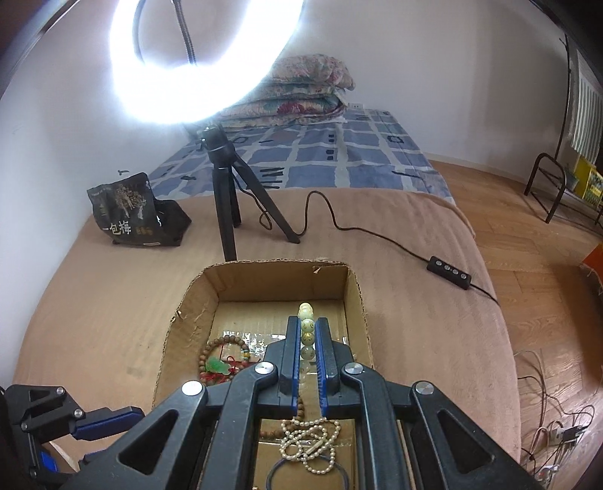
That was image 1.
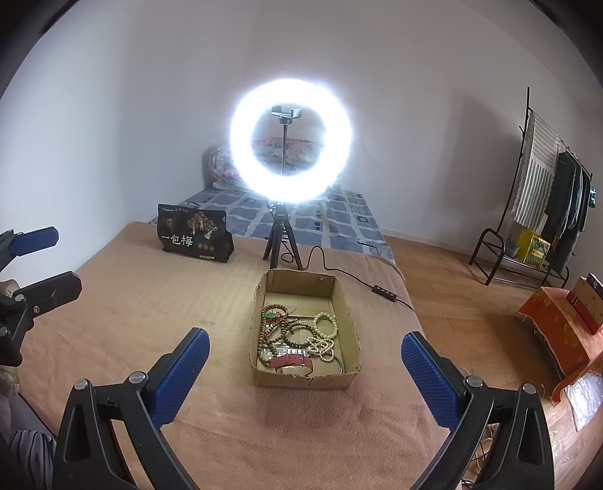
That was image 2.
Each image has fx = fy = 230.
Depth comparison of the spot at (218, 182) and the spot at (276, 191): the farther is the spot at (218, 182).
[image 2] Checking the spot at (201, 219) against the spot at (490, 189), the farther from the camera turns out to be the spot at (490, 189).
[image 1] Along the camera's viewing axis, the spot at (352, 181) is 19.0 inches out.
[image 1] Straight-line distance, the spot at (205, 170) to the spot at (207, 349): 21.7 inches.
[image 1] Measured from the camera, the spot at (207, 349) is 8.7 inches away.
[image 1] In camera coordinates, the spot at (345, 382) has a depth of 2.9 inches.
